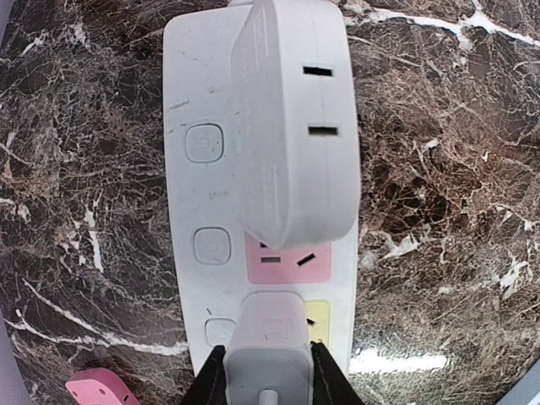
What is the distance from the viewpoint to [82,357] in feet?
0.559

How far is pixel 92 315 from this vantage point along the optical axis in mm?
163

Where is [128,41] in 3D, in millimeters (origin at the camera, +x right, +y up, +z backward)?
(-78, 94, -138)

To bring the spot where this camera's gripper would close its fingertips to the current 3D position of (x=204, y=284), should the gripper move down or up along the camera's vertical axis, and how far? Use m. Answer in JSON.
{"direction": "up", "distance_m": 0.019}

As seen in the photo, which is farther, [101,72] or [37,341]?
[37,341]

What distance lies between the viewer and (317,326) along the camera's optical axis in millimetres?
117

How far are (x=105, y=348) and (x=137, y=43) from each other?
0.654ft

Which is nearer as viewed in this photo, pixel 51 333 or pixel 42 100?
pixel 42 100

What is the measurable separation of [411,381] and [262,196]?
0.174 m

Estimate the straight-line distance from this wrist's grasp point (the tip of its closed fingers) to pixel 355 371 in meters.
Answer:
0.094

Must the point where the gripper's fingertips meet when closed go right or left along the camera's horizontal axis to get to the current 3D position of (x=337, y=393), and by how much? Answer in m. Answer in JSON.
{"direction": "right", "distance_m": 0.017}

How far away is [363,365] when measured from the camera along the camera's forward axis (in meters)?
0.150

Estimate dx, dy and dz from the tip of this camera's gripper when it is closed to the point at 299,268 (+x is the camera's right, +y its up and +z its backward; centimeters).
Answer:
(1.2, 2.8, -2.1)

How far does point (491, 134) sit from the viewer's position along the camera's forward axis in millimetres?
126

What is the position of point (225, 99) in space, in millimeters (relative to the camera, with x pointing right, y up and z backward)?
(-14, 41, -108)

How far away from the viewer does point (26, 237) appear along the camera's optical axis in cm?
16.2

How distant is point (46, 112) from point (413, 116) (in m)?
0.222

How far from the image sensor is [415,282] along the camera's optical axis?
14.1 centimetres

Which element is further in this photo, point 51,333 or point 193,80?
point 51,333

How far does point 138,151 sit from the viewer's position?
0.477 ft

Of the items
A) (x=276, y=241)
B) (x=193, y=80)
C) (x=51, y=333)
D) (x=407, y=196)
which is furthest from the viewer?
(x=51, y=333)

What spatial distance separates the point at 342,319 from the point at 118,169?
13.9cm

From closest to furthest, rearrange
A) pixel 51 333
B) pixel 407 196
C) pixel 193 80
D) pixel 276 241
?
pixel 276 241 → pixel 193 80 → pixel 407 196 → pixel 51 333

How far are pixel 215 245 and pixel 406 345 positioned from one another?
0.427 feet

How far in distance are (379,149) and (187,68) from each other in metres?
0.097

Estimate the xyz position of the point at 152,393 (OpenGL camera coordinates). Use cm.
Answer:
(-8.0, -13.7, -16.7)

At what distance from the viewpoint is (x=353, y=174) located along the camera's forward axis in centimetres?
5.5
